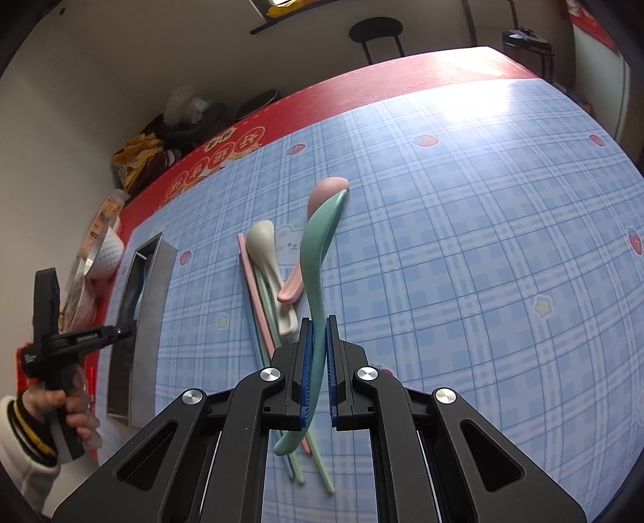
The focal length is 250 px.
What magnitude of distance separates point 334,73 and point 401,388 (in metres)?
1.304

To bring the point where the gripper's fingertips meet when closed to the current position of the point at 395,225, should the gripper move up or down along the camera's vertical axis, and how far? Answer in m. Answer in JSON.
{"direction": "up", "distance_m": 0.073}

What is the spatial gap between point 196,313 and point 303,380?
23.2 centimetres

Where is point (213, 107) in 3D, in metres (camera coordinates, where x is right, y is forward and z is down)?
(-0.488, 0.917, -0.749)

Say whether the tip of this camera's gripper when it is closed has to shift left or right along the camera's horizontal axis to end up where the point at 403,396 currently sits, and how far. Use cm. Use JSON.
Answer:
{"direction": "right", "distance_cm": 2.5}

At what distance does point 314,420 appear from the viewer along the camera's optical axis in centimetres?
15.9

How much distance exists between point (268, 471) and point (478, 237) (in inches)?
10.04

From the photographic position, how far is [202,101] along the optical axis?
2.744 ft

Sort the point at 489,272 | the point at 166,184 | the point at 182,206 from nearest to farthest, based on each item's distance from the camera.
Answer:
the point at 489,272, the point at 182,206, the point at 166,184

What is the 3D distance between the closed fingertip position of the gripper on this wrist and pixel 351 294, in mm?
72

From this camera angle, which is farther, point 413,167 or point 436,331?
point 413,167

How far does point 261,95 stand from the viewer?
977mm

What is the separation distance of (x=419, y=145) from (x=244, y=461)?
0.975ft

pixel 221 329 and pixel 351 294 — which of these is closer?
pixel 351 294

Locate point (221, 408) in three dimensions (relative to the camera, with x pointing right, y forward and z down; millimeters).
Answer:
(-31, 68, 47)

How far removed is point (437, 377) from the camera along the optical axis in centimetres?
14.0

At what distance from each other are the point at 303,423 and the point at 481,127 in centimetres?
32.6

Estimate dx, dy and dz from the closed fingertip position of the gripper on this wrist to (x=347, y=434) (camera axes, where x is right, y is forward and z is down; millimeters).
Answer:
(20, 16, 81)

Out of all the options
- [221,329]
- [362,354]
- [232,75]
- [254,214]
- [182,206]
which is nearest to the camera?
[362,354]

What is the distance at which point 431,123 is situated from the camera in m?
0.246

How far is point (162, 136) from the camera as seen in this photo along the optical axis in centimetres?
84.5

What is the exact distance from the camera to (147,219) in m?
0.492

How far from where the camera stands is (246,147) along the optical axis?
16.23 inches

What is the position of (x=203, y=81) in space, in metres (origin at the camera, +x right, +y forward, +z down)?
(-0.575, 0.895, -0.935)

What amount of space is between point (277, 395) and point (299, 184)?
0.839 feet

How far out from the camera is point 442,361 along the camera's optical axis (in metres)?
0.143
